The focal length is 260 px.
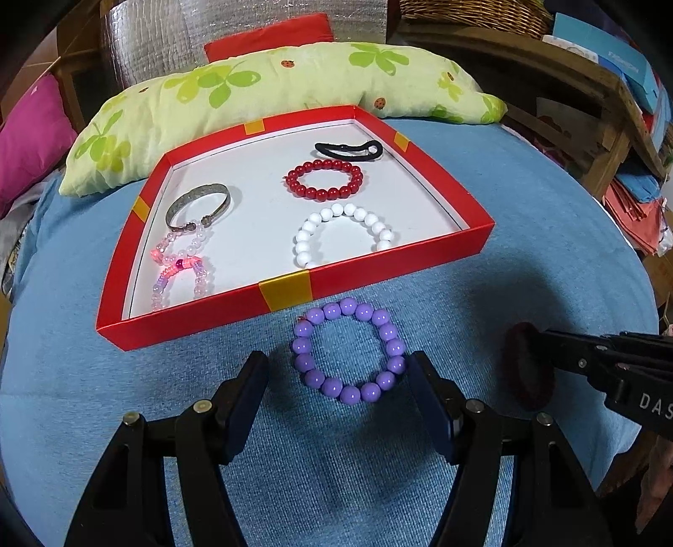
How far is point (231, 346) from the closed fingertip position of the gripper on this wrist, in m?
0.059

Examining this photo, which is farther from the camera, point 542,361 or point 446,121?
point 446,121

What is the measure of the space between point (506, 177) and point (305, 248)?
0.267 metres

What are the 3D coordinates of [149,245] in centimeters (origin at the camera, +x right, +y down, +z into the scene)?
(-16.4, -3.8, 18.2)

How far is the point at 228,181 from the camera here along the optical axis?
0.742ft

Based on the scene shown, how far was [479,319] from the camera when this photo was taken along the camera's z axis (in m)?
0.138

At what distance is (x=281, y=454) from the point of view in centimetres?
10.2

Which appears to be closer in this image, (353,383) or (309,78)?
(353,383)

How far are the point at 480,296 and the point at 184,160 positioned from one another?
363 mm

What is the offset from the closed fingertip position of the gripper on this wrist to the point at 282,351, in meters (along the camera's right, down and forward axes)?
(-0.028, -0.001, 0.001)

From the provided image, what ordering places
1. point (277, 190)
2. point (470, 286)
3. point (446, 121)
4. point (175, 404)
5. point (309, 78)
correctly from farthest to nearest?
point (446, 121)
point (309, 78)
point (277, 190)
point (470, 286)
point (175, 404)

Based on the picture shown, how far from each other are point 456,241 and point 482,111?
1.355ft

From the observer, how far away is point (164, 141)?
0.249 meters

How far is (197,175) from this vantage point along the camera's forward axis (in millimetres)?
244

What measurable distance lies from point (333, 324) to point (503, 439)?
10.2cm

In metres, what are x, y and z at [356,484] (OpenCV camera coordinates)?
(0.009, 0.089, 0.093)

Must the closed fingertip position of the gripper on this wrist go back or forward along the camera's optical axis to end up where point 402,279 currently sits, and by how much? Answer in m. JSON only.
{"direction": "forward", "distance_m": 0.025}

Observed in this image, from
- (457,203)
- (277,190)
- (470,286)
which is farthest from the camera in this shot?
(277,190)

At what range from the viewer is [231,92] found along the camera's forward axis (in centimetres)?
24.8

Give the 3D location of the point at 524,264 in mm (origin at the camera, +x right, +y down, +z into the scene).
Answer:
(147, -19, 163)

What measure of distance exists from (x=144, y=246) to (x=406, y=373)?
0.749 ft

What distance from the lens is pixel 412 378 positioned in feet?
0.361

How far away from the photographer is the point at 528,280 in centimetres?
15.4

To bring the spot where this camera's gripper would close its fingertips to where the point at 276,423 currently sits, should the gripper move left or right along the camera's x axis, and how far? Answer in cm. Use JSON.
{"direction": "left", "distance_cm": 2.9}

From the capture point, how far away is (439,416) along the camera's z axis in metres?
0.076

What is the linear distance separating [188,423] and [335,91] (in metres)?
0.374

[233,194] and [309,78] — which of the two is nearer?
[233,194]
